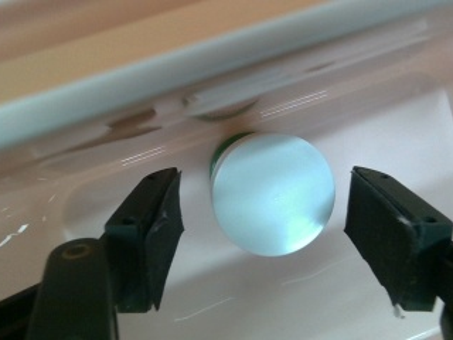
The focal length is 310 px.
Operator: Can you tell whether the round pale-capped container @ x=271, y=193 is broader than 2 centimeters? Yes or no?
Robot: Yes.
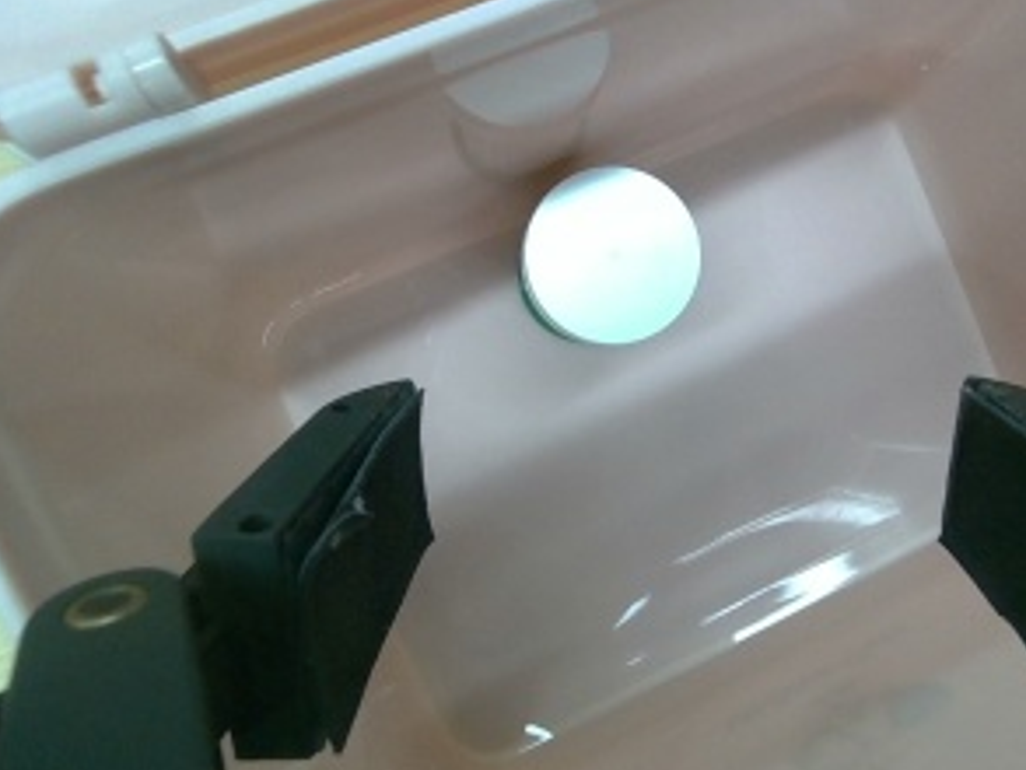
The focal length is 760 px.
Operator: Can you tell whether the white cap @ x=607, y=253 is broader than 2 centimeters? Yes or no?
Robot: Yes.
